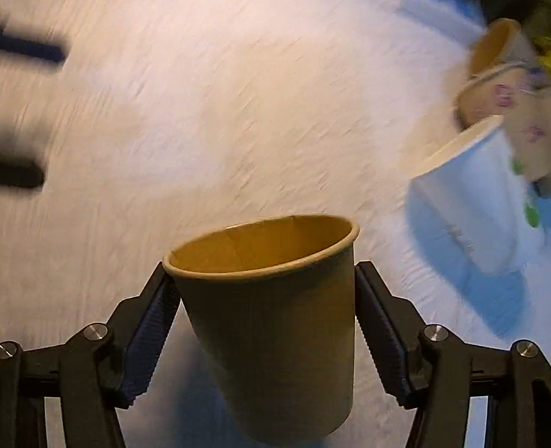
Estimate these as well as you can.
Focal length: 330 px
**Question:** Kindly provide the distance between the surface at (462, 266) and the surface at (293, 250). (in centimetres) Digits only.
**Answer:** 13.0

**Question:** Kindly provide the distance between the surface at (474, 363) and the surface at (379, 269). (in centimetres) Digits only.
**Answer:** 11.4

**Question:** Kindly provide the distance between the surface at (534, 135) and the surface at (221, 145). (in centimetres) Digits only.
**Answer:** 20.6

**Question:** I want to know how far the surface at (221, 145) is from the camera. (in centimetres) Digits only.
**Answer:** 18.3

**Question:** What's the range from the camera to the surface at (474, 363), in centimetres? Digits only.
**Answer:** 6.8

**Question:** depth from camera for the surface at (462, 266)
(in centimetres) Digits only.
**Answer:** 19.2

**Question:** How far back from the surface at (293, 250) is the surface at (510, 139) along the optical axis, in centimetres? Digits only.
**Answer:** 4.2

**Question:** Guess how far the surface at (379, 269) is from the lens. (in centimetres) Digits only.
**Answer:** 18.1

